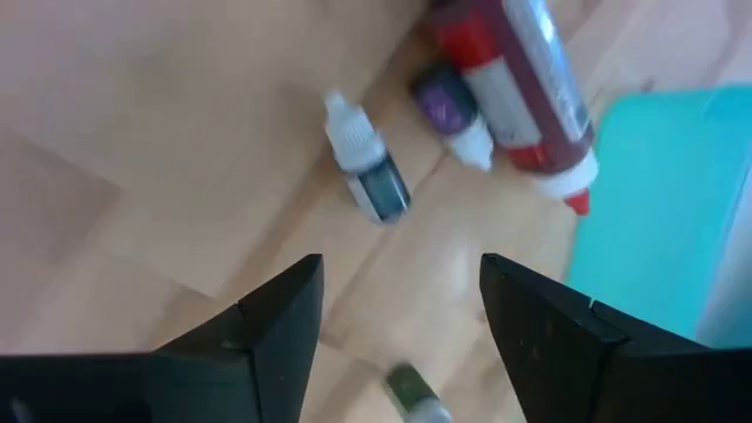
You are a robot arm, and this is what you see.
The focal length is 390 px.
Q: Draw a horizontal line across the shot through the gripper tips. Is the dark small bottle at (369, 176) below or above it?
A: above
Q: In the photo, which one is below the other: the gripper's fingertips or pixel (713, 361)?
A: pixel (713, 361)
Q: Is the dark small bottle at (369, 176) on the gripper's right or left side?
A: left
